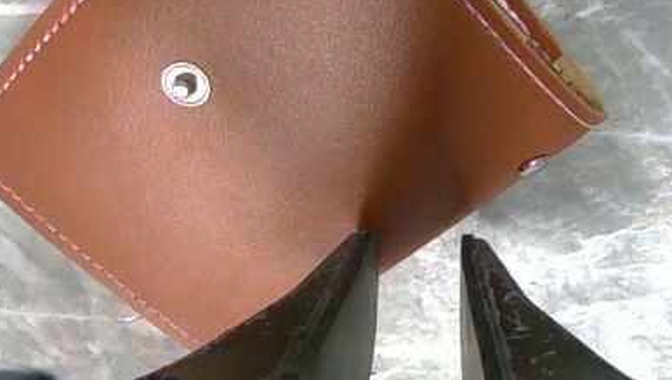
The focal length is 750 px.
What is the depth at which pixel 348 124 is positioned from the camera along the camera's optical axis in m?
0.136

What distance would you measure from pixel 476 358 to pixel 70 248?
10.6 centimetres

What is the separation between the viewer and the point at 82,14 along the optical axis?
137mm

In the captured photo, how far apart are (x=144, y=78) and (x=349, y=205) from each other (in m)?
0.044

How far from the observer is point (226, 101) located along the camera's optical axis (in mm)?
140

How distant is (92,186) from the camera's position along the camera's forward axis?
157mm

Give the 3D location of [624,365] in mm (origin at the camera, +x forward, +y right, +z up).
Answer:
(162, 65, -40)

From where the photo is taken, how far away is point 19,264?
203 mm

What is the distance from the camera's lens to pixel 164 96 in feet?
0.467

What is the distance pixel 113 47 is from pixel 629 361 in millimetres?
125

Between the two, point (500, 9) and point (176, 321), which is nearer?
point (500, 9)

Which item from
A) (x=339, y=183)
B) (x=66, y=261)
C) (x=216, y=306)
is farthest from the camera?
(x=66, y=261)

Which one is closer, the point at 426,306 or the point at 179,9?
the point at 179,9

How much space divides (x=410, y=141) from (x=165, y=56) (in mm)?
46

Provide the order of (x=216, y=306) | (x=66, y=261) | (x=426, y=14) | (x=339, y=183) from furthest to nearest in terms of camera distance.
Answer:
1. (x=66, y=261)
2. (x=216, y=306)
3. (x=339, y=183)
4. (x=426, y=14)

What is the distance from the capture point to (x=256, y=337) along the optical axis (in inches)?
3.71

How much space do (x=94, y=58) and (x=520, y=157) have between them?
0.078m

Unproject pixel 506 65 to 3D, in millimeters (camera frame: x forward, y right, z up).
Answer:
(123, 29, 21)

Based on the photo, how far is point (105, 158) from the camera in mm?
152

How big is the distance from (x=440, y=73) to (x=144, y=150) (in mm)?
59

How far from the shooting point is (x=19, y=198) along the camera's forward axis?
6.40 inches

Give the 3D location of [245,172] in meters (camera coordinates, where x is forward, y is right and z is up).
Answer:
(0.147, -0.017, 0.003)

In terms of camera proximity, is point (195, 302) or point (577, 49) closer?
point (577, 49)
